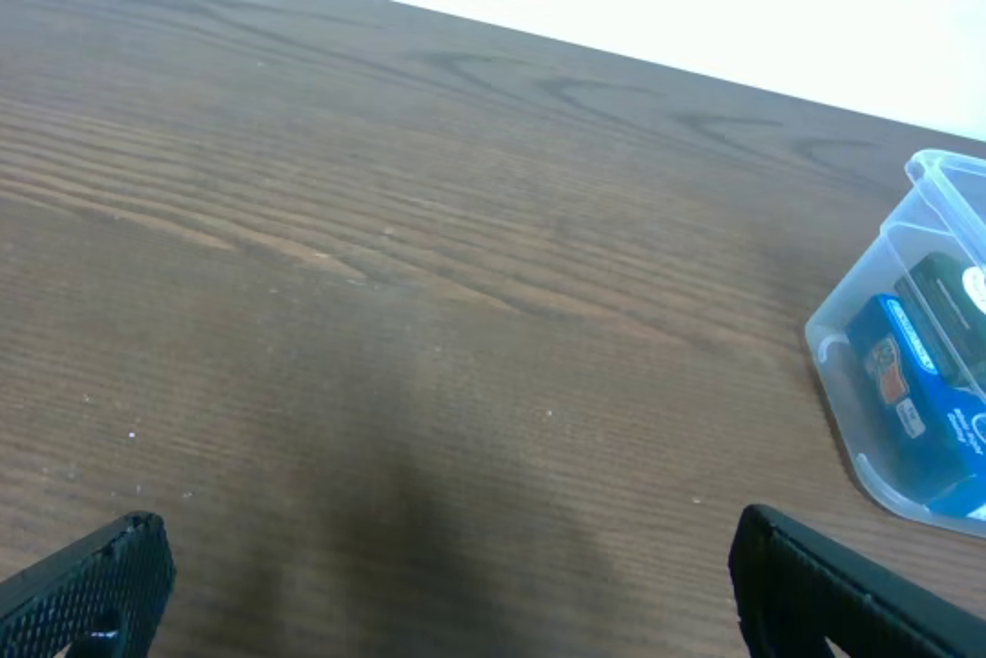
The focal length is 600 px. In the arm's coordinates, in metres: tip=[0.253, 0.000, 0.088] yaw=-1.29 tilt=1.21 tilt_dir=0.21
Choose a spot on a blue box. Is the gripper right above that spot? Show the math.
Blue box: at (950, 441)
Where the gripper would land: below the image
Error right in the image ≈ 0.201 m
Error up in the image ≈ 0.077 m
Image right, in the arm's axes = (cos(yaw), sin(yaw)) = (cos(-1.29), sin(-1.29)) = (0.277, -0.961)
Image up, in the arm's axes = (-sin(yaw), cos(yaw)) = (0.961, 0.277)
Move = error right × image right + error up × image up = 0.201 × (0.277, -0.961) + 0.077 × (0.961, 0.277) = (0.130, -0.172) m
Goal = tip + move = (0.253, 0.000) + (0.130, -0.172) = (0.383, -0.172) m
Distance to move = √(0.130² + (-0.172)²) = 0.216 m
Lined up (within 0.02 m)? 0.216 ≥ 0.02, so no
